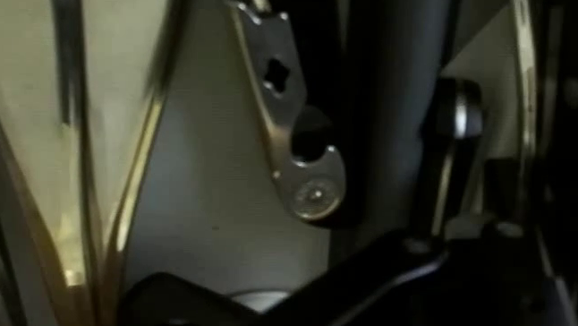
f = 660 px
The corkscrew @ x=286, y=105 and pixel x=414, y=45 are 3.1 cm apart.
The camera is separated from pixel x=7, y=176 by 16.4 cm.
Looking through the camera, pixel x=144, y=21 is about 13.8 cm away.
